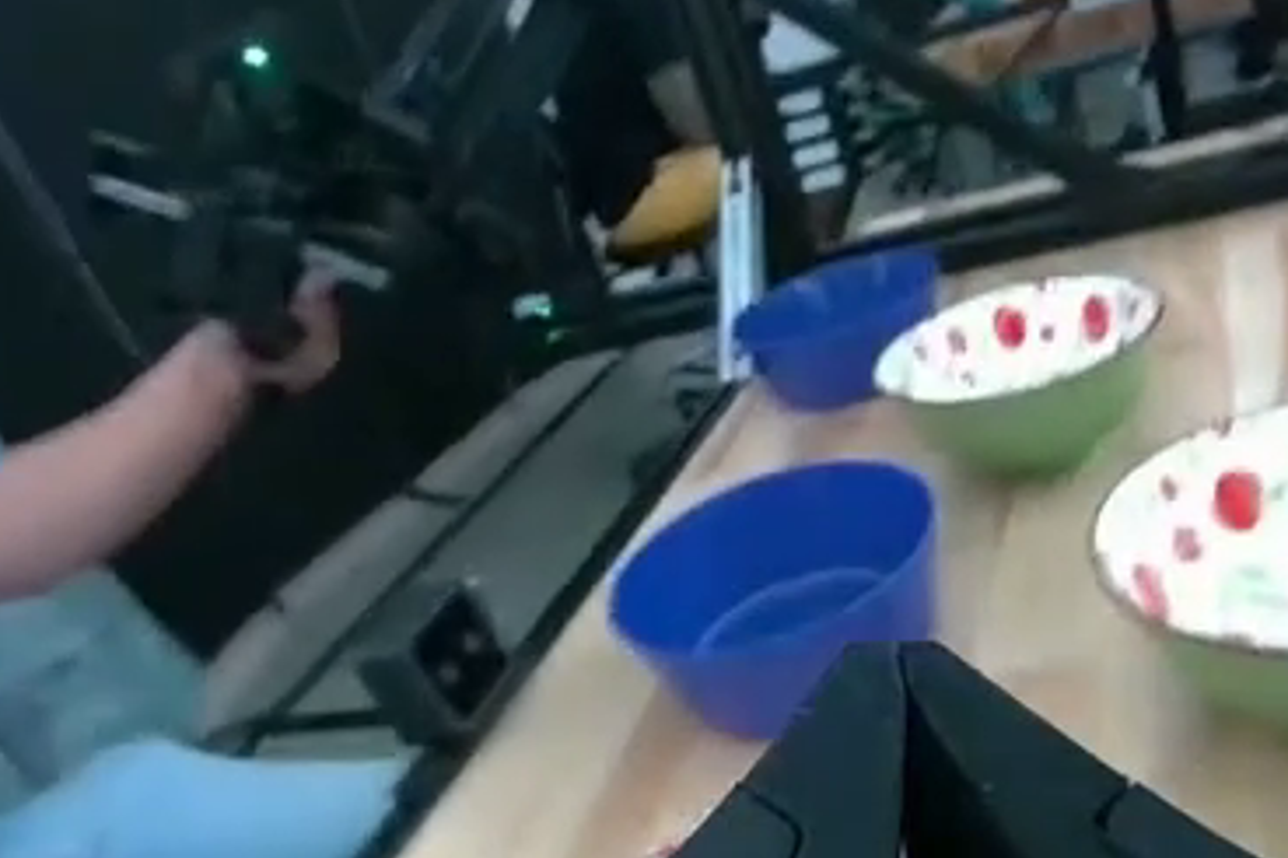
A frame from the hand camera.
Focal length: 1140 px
Grasp planning: width of the patterned bowl at (1062, 334)?
Answer: 11.2cm
Which one is less deep in the scene, the cobalt blue mini bowl at (803, 341) or the patterned bowl at (1062, 334)?
Answer: The patterned bowl
